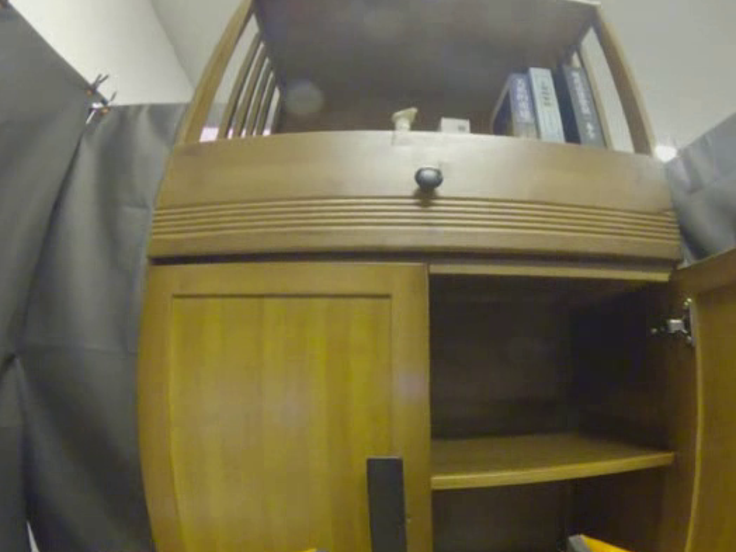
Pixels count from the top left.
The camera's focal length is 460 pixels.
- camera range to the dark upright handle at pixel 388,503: 0.34 m
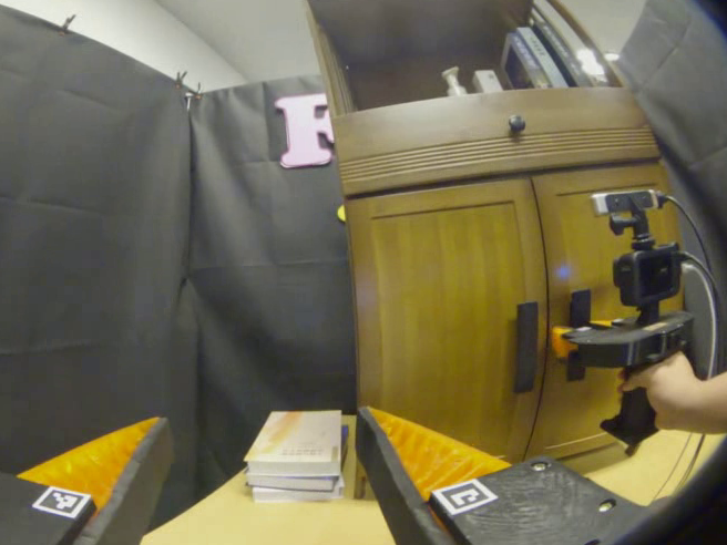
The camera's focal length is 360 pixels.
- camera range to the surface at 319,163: 1.22 m
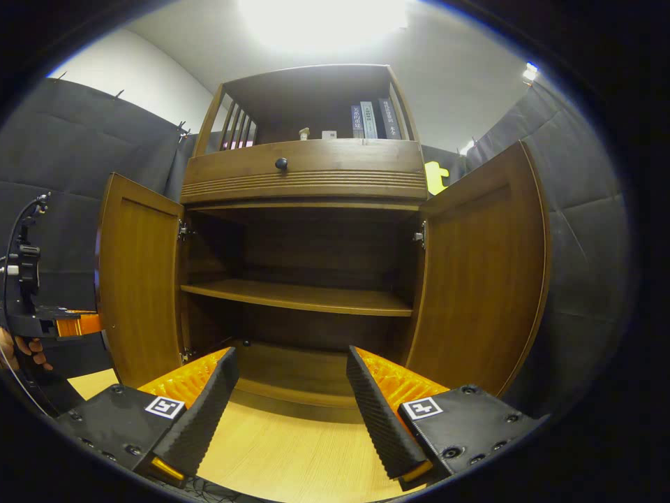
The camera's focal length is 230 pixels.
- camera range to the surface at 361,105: 0.57 m
